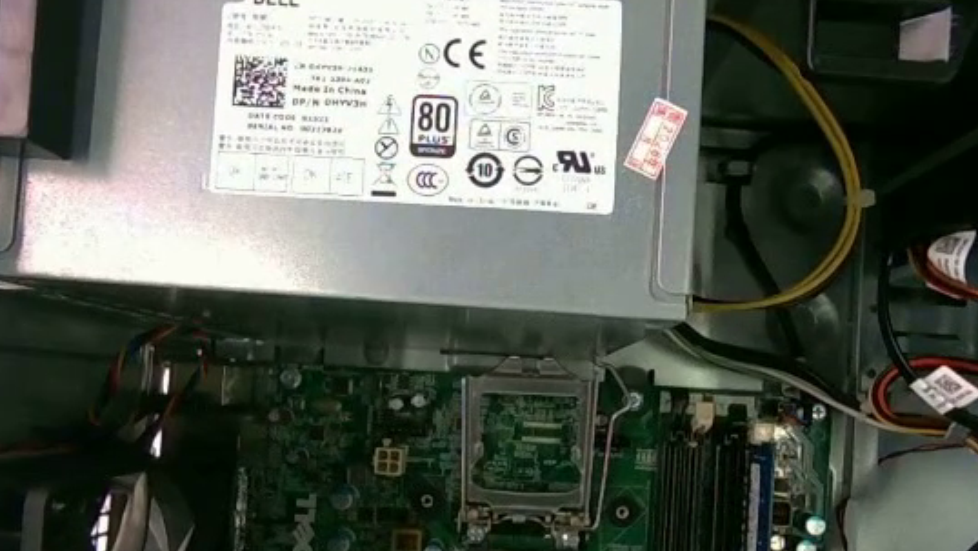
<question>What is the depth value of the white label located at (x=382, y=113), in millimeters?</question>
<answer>roughly 138mm</answer>
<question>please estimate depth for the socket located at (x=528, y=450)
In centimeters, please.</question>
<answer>roughly 27.8cm</answer>
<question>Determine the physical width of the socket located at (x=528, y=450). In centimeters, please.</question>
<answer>roughly 5.0cm</answer>
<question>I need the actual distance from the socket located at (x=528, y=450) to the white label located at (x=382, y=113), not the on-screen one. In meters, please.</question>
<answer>roughly 0.164m</answer>
